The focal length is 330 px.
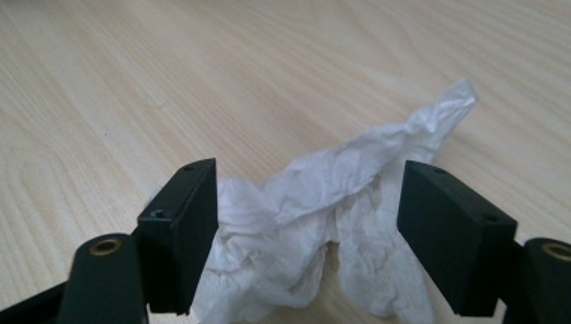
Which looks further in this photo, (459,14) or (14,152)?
(459,14)

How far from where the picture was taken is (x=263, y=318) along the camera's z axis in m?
0.115

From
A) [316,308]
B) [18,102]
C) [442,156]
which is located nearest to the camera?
[316,308]

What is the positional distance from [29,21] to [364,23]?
0.206 metres

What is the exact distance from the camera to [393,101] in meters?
0.156

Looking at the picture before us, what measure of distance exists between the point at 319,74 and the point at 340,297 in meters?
0.104

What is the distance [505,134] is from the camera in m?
0.145

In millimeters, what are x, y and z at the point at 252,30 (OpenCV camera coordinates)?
(-19, -74, 182)

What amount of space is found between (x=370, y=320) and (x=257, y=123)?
0.309ft

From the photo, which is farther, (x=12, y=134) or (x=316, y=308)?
(x=12, y=134)

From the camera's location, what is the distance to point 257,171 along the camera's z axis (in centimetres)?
14.4

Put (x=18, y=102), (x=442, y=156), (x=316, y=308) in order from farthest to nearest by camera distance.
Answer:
(x=18, y=102) > (x=442, y=156) > (x=316, y=308)

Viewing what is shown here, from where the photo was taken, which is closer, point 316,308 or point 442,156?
point 316,308

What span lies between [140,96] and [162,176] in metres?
0.050

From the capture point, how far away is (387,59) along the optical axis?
167mm

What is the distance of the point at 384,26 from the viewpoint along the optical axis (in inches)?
6.97

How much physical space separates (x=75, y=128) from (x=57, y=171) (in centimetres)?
2.4

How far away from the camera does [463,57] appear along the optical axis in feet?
0.540

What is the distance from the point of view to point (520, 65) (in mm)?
160

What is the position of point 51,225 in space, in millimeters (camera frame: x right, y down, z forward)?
(-102, 28, 139)

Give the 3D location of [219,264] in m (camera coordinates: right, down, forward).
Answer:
(-0.024, 0.038, 0.119)

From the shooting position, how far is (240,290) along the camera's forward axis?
112 millimetres

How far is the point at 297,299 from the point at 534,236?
0.093m
